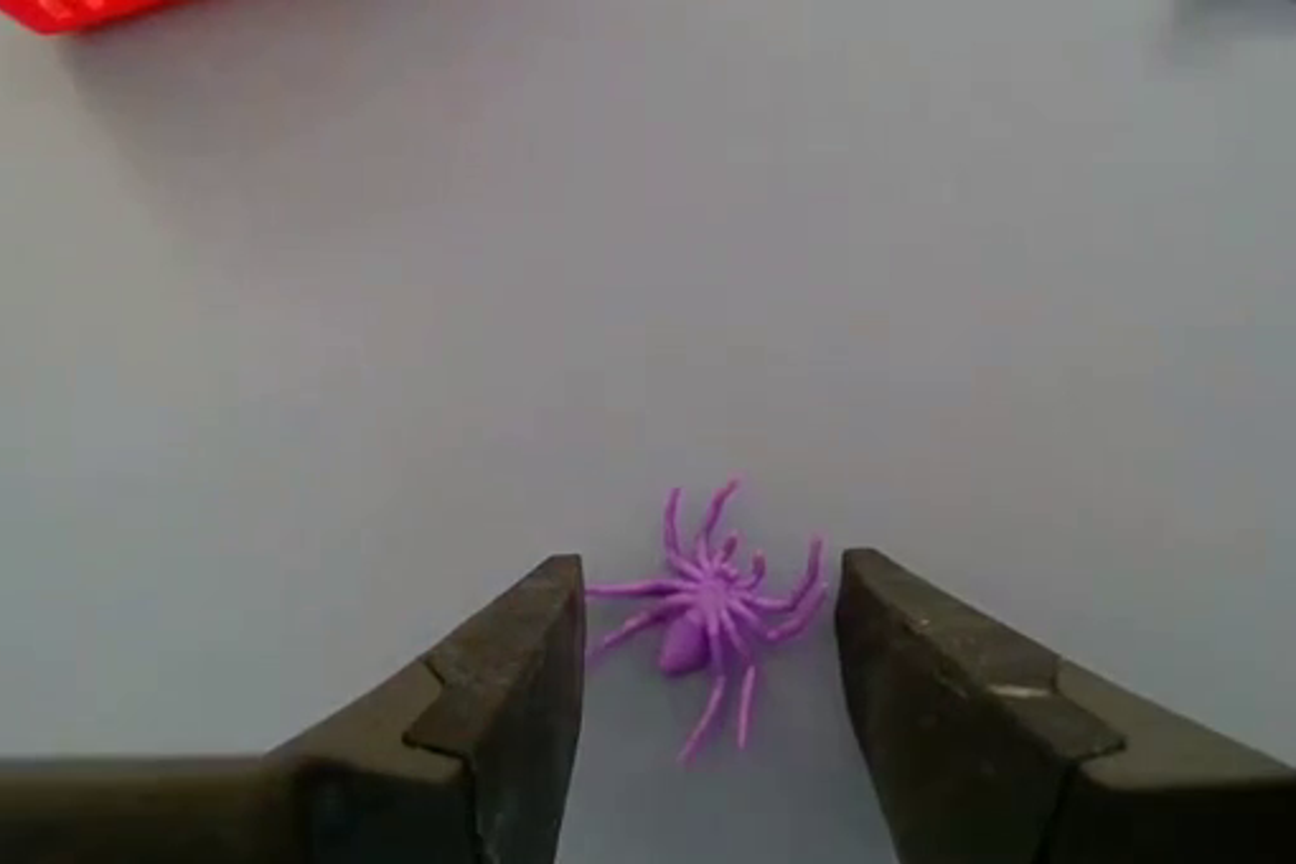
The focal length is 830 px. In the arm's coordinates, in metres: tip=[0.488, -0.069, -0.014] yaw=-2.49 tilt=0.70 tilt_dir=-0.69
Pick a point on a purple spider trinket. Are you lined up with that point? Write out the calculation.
Purple spider trinket: at (710, 611)
Spot straight below the gripper: (719, 594)
Gap right in the picture ≈ -0.001 m
Gap up in the picture ≈ -0.002 m
Picture right, in the arm's axes = (cos(yaw), sin(yaw)) = (cos(-2.49), sin(-2.49)) = (-0.795, -0.606)
Picture up, in the arm's axes = (-sin(yaw), cos(yaw)) = (0.606, -0.795)
Move = gap right × picture right + gap up × picture up = -0.001 × (-0.795, -0.606) + (-0.002) × (0.606, -0.795) = (0.000, 0.002) m
Target = tip + move = (0.488, -0.069) + (0.000, 0.002) = (0.488, -0.067) m
Distance to move = √(0.000² + 0.002²) = 0.002 m
Lined up (within 0.02 m)? 0.002 < 0.02, so yes
